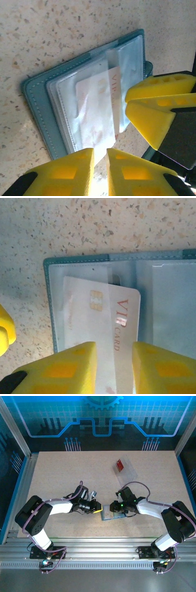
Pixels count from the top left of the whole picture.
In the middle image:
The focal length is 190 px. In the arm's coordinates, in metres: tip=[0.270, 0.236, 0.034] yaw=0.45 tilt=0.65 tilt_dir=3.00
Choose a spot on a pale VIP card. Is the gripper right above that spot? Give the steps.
Pale VIP card: at (101, 318)
Where the gripper would land: (127, 340)
Offset right in the image ≈ -0.018 m
Offset up in the image ≈ 0.010 m
Image right, in the arm's axes = (cos(yaw), sin(yaw)) = (cos(0.45), sin(0.45)) = (0.900, 0.435)
Image up, in the arm's axes = (-sin(yaw), cos(yaw)) = (-0.435, 0.900)
Move = offset right × image right + offset up × image up = -0.018 × (0.900, 0.435) + 0.010 × (-0.435, 0.900) = (-0.021, 0.001) m
Target = tip + move = (0.270, 0.236) + (-0.021, 0.001) = (0.249, 0.237) m
Distance to move = √((-0.021)² + 0.001²) = 0.021 m
Lined up (within 0.02 m)? 0.021 ≥ 0.02, so no
